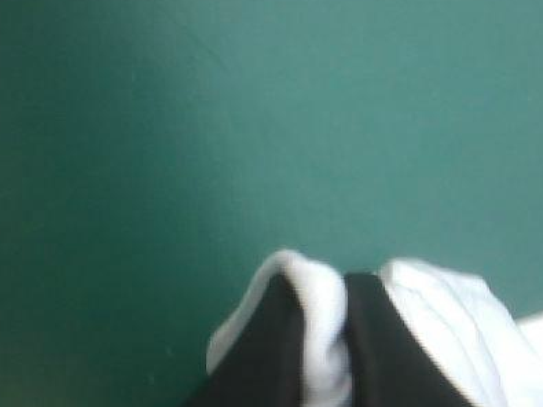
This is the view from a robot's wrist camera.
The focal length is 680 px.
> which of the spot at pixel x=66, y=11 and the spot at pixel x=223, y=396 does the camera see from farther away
spot at pixel x=66, y=11
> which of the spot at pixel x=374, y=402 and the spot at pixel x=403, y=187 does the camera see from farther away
spot at pixel x=403, y=187
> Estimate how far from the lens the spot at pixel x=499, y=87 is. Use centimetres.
34.2
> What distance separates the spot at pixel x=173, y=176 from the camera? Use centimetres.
33.7
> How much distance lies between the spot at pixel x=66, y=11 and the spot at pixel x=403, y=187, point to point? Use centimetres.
19.5
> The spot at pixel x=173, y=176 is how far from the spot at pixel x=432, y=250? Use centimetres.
13.1
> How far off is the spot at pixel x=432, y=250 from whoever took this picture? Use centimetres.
32.7
